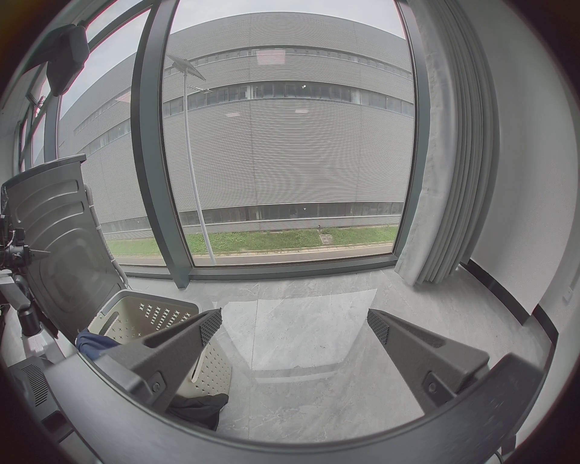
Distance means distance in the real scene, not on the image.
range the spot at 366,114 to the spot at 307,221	680 mm
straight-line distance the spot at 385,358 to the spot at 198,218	1144 mm
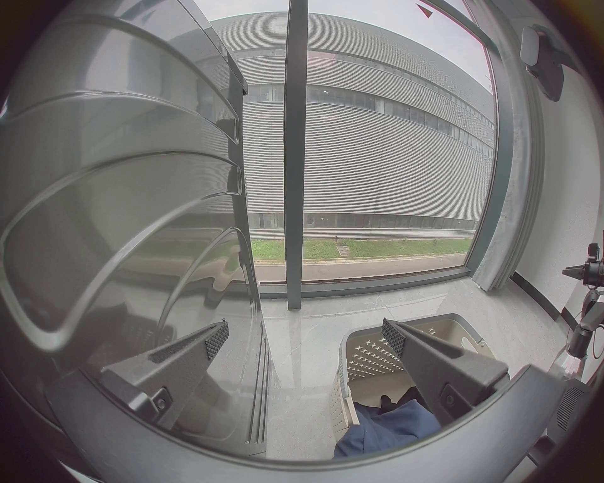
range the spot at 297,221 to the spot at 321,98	534 mm
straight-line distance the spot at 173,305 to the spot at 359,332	350 mm
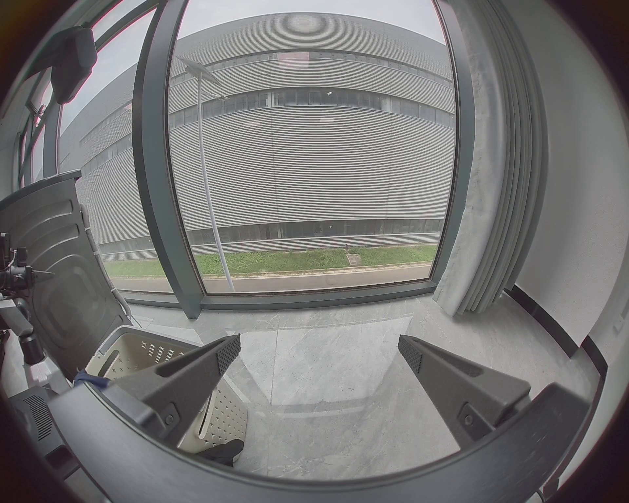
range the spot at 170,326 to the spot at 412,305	1376 mm
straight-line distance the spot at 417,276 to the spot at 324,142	944 mm
